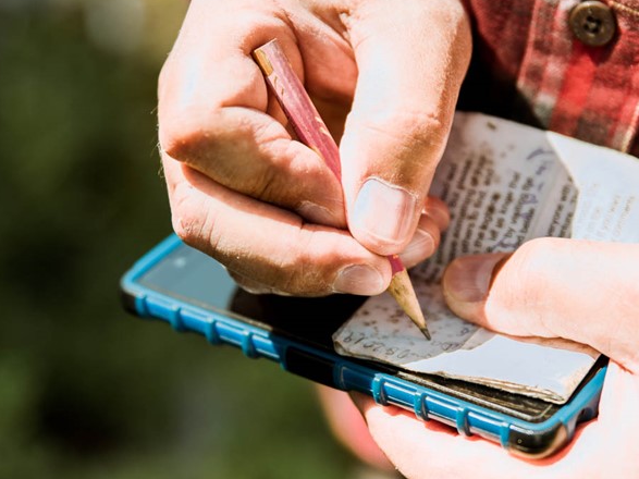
estimated width of the folded paper logbook - 9 cm
larger of pair the wooden pencil seen at (327,151) and the smartphone - the smartphone
